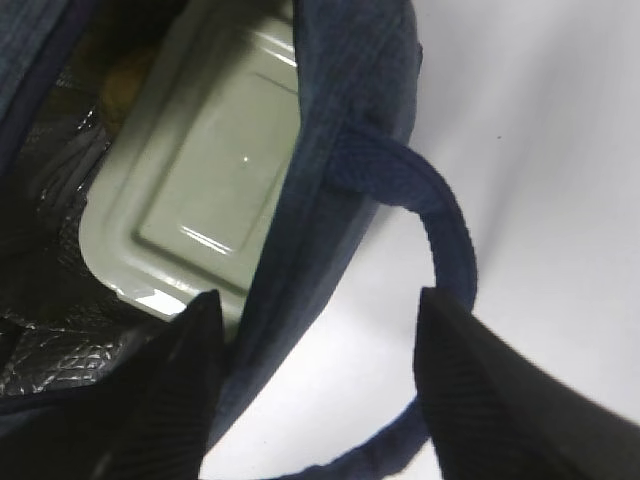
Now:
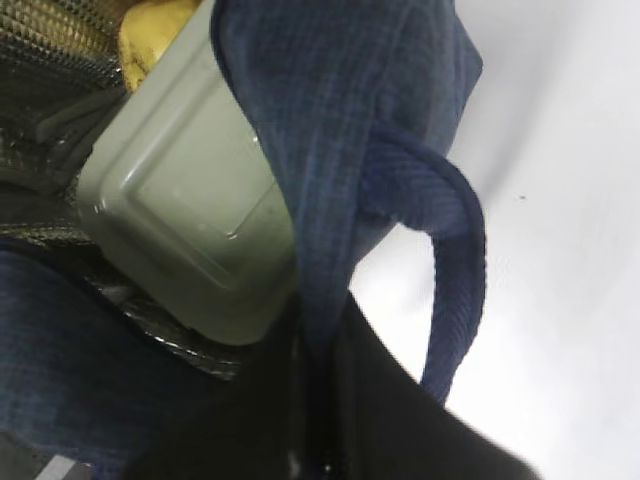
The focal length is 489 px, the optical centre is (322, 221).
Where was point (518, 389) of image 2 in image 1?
out of view
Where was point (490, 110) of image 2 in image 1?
[625, 233]
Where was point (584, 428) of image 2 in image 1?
out of view
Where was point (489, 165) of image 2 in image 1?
[619, 292]
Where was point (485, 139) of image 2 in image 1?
[617, 263]
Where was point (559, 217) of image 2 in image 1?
out of view
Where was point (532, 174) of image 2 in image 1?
out of view
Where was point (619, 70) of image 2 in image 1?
out of view
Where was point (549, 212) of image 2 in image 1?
out of view
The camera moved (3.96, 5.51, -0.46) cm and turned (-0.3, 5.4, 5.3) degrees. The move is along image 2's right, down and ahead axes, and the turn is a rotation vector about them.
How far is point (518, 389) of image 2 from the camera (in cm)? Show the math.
In image 1: out of view, so can't triangulate
Estimated depth ≈ 28.1 cm
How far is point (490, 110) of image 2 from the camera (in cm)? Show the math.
In image 1: (625, 233)
Lens distortion: small
Corrected for the turn = (625, 233) rotated by (0.3, -5.4, -5.3) degrees = (564, 205)
Disparity in y = 205 - 110 = 95 px
Pixels from centre = 205 - 221 = -16 px
Depth = (focal length × move down - pixels from centre × move ahead) / disparity = (489 × 5.51 - (-16) × (-0.46)) / 95 = (2694.39 - 7.36) / 95 = 2687.03 / 95 = 28.3 cm
